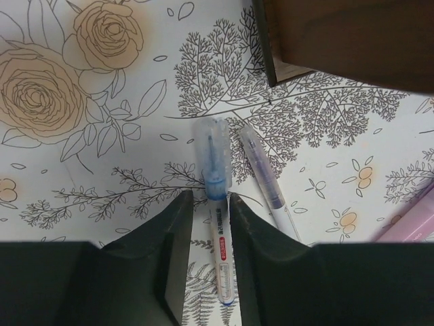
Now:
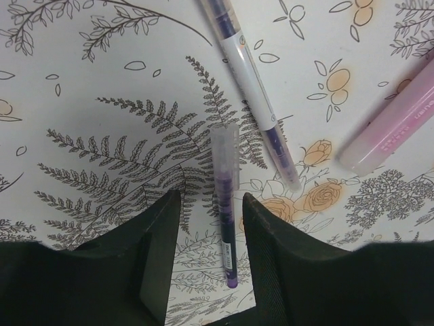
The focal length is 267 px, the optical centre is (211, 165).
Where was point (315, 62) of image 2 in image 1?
[332, 210]
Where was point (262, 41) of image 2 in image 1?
[296, 201]
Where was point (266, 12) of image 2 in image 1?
[300, 186]
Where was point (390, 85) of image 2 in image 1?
[386, 219]
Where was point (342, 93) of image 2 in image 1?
[351, 226]
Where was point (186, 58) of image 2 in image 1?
hidden
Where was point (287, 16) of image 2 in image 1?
[314, 187]
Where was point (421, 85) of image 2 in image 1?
[408, 224]
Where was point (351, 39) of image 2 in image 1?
[357, 195]
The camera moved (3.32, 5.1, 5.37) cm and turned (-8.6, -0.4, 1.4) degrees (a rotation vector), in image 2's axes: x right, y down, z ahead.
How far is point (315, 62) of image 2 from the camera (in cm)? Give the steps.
In image 1: (332, 210)
Lens distortion: small
Corrected for the turn = (332, 210) rotated by (8.6, 0.4, -1.4) degrees = (333, 167)
Disparity in y = 167 - 62 = 105 px
Pixels from centre = 167 - 165 = 2 px
Depth = (focal length * move down - pixels from centre * move ahead) / disparity = (267 * 5.1 - 2 * 5.37) / 105 = (1361.7 - 10.74) / 105 = 1350.96 / 105 = 12.9 cm
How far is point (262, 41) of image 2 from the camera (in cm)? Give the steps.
In image 1: (296, 201)
Lens distortion: small
Corrected for the turn = (296, 201) rotated by (8.6, 0.4, -1.4) degrees = (298, 159)
Disparity in y = 159 - 41 = 118 px
Pixels from centre = 159 - 165 = -6 px
Depth = (focal length * move down - pixels from centre * move ahead) / disparity = (267 * 5.1 - (-6) * 5.37) / 118 = (1361.7 - (-32.22)) / 118 = 1393.92 / 118 = 11.8 cm
